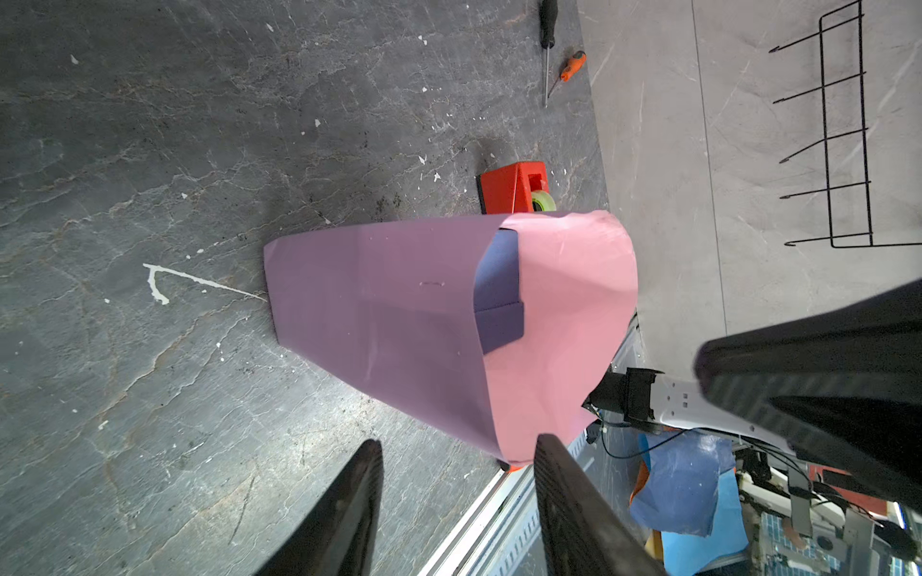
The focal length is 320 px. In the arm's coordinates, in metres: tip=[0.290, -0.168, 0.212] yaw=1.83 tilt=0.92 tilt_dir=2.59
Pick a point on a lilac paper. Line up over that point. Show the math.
Lilac paper: at (370, 286)
Going straight down, the gripper lands at: (269, 372)
Offset right in the image: about -0.001 m
Offset up in the image: about 0.051 m
Image right, in the arm's axes = (cos(yaw), sin(yaw)) = (cos(1.83), sin(1.83)) = (-0.256, 0.967)
Image up, in the arm's axes = (-sin(yaw), cos(yaw)) = (-0.967, -0.256)
Move = offset right * image right + offset up * image up = -0.001 * (-0.256, 0.967) + 0.051 * (-0.967, -0.256) = (-0.049, -0.014) m
Goal = tip + move = (0.290, -0.168) + (-0.049, -0.014) = (0.241, -0.182) m
Length of the move = sqrt((-0.049)^2 + (-0.014)^2) = 0.051 m
Lined up before the move (within 0.02 m)? 0.051 >= 0.02, so no
